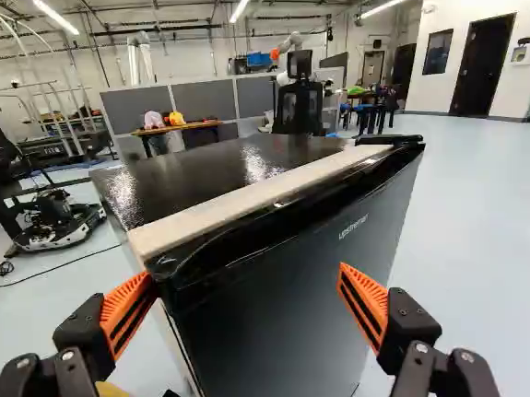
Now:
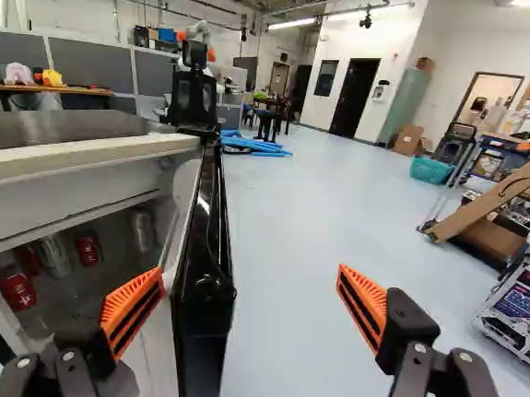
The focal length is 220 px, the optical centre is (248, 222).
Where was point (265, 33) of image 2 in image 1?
[355, 25]
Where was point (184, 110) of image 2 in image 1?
[289, 123]
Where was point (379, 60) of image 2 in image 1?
[514, 14]
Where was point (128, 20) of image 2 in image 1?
[222, 56]
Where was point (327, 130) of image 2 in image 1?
[446, 112]
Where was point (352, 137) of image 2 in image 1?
[486, 116]
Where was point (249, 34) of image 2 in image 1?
[335, 32]
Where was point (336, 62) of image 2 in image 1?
[450, 31]
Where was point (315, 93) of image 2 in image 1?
[424, 73]
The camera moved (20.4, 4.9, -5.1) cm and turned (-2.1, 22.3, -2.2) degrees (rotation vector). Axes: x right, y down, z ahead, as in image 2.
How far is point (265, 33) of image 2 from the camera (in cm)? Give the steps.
Match in image 1: (355, 25)
Lens distortion: small
Without the rotation = (355, 25) rotated by (2.1, -22.3, 2.2) degrees = (271, 35)
Shift in x = 271 − 265 = 6 px, too small to triangulate
Estimated depth ≈ 689.1 cm
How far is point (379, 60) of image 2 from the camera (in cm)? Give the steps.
Match in image 1: (514, 14)
Lens distortion: too large to triangulate
Estimated depth ≈ 534.4 cm
